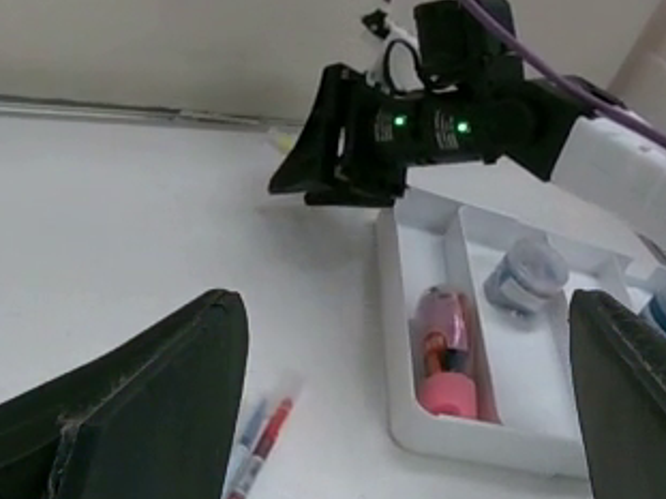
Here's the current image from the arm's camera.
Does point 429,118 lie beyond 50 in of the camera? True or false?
false

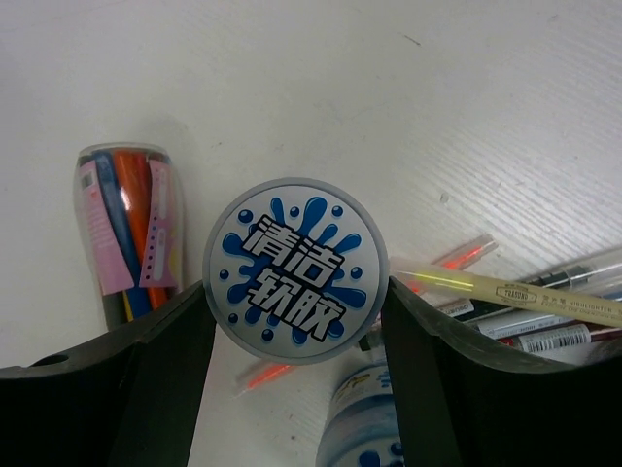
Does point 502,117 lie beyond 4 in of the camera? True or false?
true

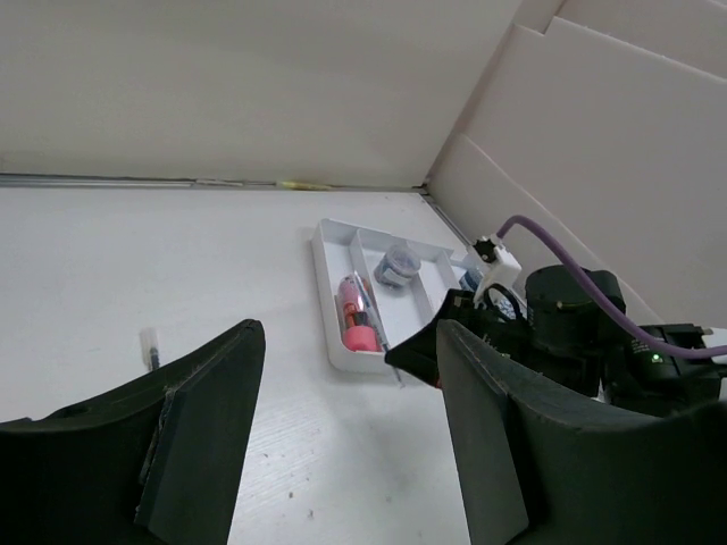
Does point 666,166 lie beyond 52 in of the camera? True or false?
false

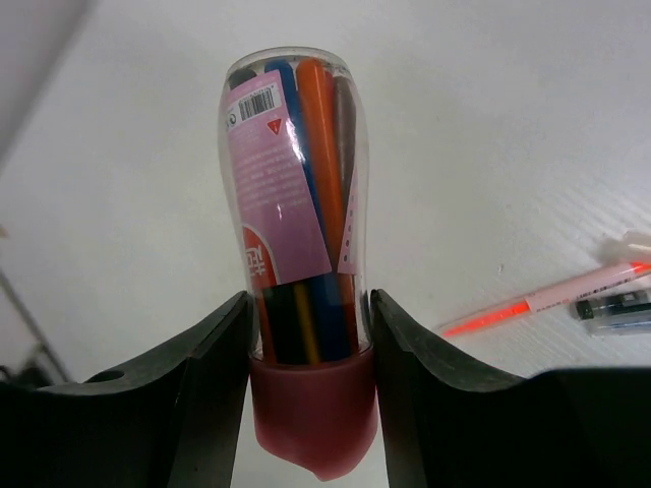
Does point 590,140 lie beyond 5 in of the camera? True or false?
true

